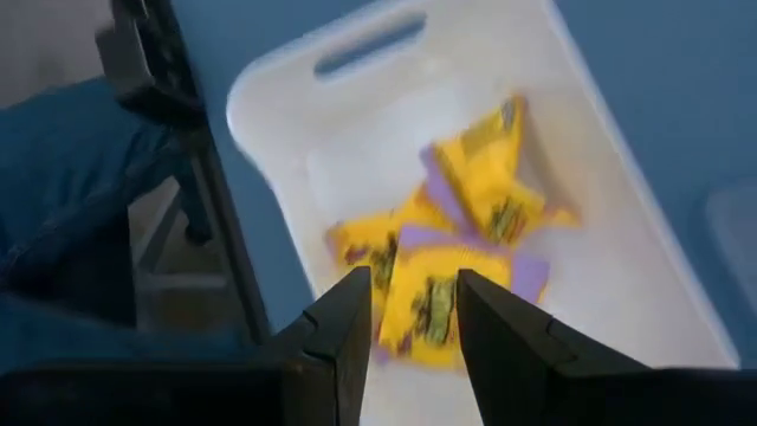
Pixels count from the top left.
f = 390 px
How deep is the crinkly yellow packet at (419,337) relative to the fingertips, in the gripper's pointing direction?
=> approximately 7.1 cm
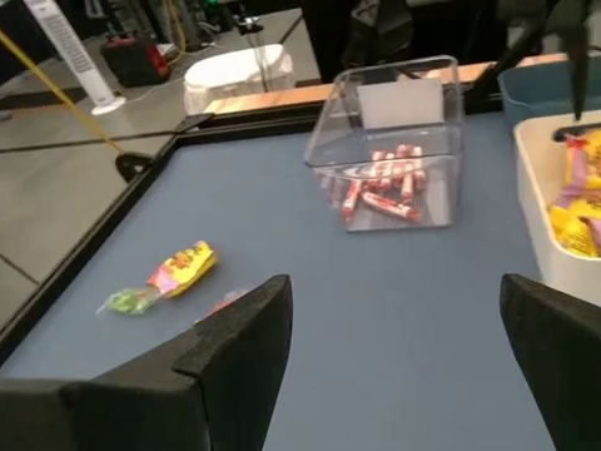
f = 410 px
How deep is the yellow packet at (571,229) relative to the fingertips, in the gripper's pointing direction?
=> approximately 22.5 cm
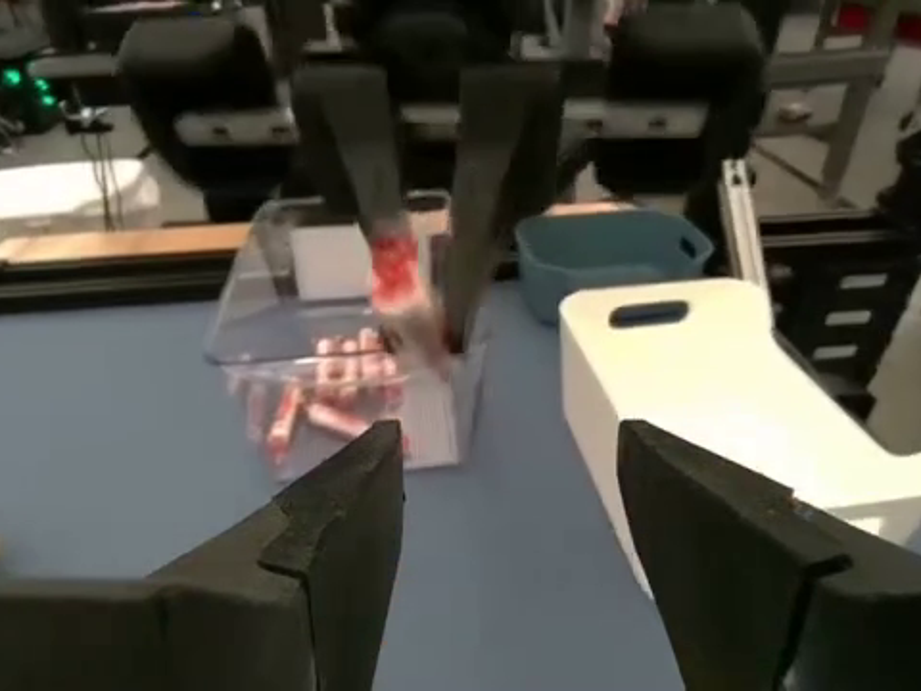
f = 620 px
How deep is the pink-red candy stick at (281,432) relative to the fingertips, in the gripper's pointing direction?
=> approximately 22.4 cm
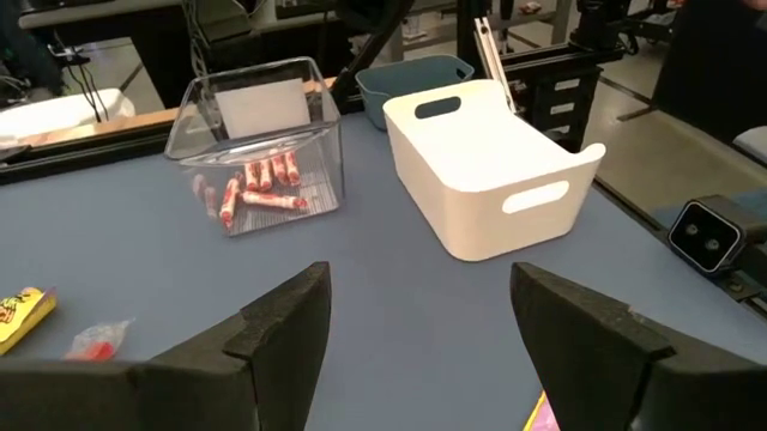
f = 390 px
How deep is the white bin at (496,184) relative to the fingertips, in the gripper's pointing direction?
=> approximately 17.7 cm
